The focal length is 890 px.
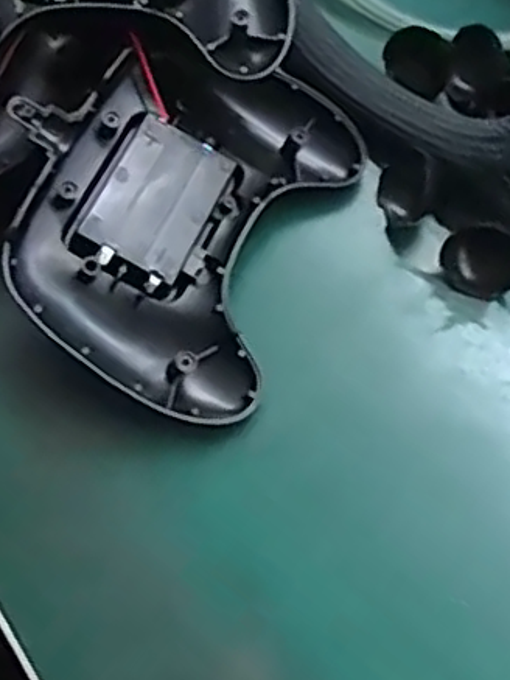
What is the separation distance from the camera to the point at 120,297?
27.9 centimetres

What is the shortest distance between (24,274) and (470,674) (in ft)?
0.55

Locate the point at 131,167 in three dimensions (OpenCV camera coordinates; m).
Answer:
(-0.040, -0.056, 0.282)

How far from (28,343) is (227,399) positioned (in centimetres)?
6.8

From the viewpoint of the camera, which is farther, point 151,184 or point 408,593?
point 151,184

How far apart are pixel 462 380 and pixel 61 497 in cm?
12.8

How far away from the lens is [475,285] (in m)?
0.29

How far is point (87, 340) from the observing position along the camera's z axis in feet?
0.88

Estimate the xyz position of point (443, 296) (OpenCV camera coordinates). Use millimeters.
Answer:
(62, -15, 294)

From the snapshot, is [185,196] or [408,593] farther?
[185,196]

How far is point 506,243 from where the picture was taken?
280 mm

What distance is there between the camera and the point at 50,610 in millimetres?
259

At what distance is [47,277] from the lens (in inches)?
10.57

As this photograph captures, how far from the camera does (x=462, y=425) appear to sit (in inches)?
10.74

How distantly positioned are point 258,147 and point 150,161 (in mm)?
44

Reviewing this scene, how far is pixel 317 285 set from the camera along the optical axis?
292mm

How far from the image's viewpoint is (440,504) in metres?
0.26

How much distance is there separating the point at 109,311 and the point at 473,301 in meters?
0.12

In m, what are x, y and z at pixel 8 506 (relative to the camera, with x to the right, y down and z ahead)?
(-0.075, 0.051, 0.272)

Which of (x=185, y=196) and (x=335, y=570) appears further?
(x=185, y=196)

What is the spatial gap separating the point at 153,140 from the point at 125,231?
0.113 ft
